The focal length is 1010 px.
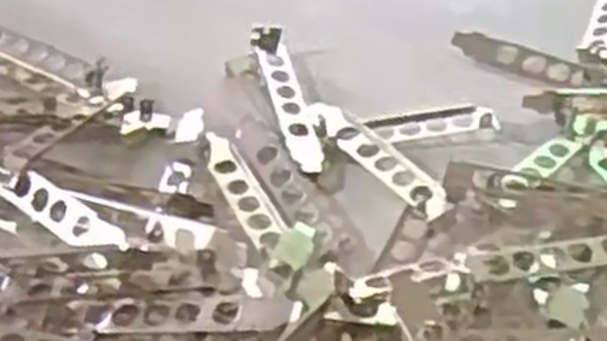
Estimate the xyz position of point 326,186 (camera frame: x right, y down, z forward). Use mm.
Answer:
(13, 9, 567)

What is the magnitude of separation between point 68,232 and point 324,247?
0.128m

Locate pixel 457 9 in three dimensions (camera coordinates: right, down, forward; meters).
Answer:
(0.107, -0.112, 0.708)

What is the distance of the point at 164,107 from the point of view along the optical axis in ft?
2.017

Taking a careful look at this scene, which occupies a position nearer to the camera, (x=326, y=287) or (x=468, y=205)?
(x=326, y=287)

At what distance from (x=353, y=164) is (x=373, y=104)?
0.054 metres

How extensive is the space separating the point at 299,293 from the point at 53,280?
0.118 metres

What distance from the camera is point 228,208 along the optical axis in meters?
0.541

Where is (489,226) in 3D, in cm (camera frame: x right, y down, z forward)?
(9.9, 3.0, 53.7)

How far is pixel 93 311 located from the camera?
1.559 feet

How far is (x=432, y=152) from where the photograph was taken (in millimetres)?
589

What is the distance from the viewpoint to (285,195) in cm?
55.3

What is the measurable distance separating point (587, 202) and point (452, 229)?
7.4 cm

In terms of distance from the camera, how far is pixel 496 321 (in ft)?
1.591

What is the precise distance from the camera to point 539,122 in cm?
60.0

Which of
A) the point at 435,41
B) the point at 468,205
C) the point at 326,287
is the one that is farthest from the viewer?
the point at 435,41

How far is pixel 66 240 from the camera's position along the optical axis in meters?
0.504

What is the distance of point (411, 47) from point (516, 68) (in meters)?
0.070

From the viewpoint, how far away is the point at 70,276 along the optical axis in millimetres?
485

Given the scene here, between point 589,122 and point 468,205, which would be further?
point 589,122

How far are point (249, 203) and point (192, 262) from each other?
83 millimetres

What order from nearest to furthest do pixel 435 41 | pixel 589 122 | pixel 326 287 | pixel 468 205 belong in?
pixel 326 287, pixel 468 205, pixel 589 122, pixel 435 41
